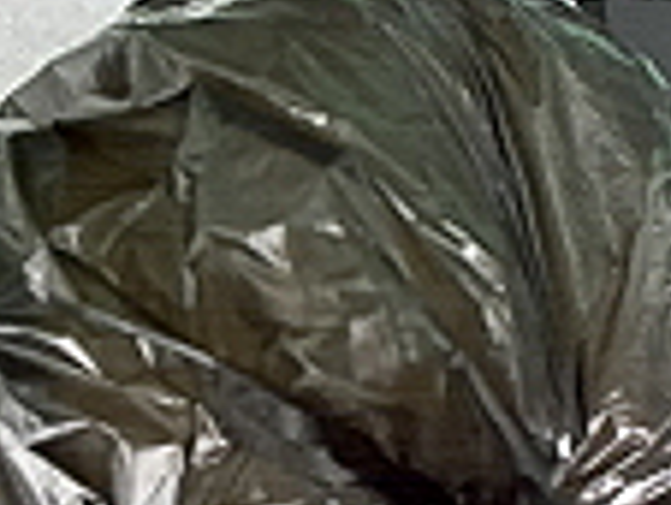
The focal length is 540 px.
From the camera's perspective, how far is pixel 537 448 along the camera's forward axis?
0.121 m

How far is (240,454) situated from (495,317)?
68 millimetres

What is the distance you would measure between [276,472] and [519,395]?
0.060 meters

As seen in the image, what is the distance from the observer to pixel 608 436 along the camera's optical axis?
124 millimetres

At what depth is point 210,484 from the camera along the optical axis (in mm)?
130

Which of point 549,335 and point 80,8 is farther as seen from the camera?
point 80,8

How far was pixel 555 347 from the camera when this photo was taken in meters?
0.126

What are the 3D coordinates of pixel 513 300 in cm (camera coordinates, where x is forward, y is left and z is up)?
(12.2, -4.1, -1.1)

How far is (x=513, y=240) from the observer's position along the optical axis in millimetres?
128

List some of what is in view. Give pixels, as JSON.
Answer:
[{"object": "black shiny trash bag", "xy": [317, 258]}]

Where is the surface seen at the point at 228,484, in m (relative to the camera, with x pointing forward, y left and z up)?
(0.129, 0.025, -0.055)

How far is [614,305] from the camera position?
12.7cm

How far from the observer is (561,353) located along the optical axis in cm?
12.5

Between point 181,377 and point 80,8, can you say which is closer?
point 181,377

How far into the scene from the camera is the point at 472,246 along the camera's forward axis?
0.122 m
